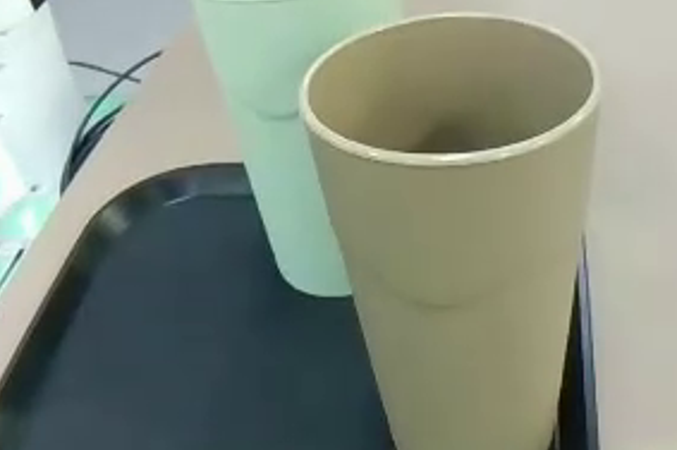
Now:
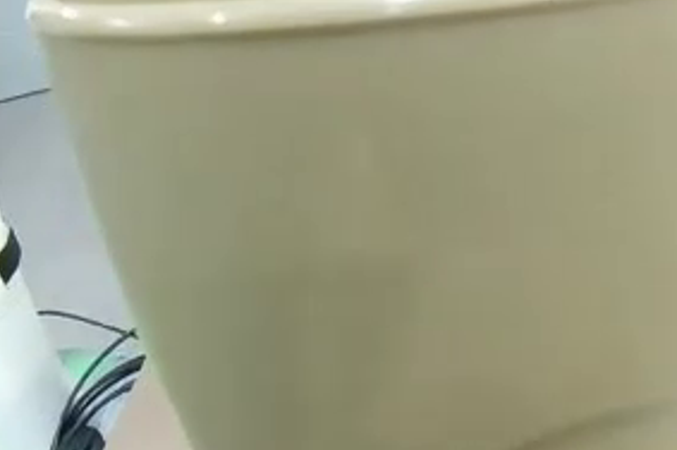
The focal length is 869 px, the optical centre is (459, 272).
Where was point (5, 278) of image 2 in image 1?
[35, 5]
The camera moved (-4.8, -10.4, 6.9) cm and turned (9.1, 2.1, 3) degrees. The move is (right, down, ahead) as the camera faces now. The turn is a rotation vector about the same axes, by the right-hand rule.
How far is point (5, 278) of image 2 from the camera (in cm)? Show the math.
In image 1: (35, 5)
Lens distortion: too large to triangulate
Depth: about 59.3 cm
